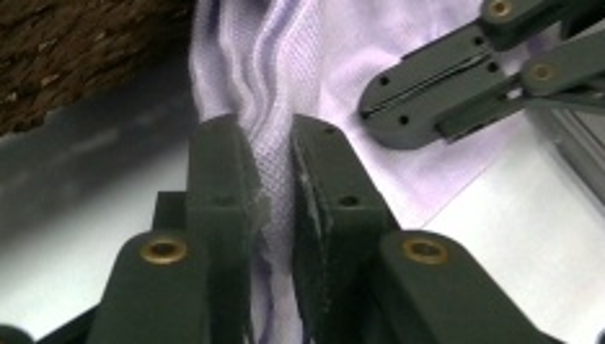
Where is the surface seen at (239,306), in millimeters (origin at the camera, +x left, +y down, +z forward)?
(9, 19, 79)

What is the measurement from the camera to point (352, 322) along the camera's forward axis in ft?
0.262

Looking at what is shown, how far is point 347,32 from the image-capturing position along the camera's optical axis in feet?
0.595

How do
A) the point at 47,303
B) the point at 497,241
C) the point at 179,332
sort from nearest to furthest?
1. the point at 179,332
2. the point at 47,303
3. the point at 497,241

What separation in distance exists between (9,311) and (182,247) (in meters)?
0.086

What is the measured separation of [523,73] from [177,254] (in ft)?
0.394

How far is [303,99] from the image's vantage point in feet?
0.333

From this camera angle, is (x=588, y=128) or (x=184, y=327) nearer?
(x=184, y=327)

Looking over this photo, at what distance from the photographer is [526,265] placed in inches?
7.49

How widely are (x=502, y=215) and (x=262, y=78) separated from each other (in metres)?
0.121

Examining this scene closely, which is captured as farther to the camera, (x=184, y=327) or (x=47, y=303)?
(x=47, y=303)

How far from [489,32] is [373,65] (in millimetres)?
36

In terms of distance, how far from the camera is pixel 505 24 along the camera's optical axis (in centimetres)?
15.8

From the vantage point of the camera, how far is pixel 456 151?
7.45 inches

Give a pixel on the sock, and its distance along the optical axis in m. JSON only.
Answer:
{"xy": [386, 21], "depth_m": 0.189}

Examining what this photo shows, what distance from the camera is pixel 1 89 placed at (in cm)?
11.9

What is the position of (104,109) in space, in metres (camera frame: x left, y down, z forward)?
(0.057, -0.018, 0.154)

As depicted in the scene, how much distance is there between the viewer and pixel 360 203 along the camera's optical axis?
0.256 feet
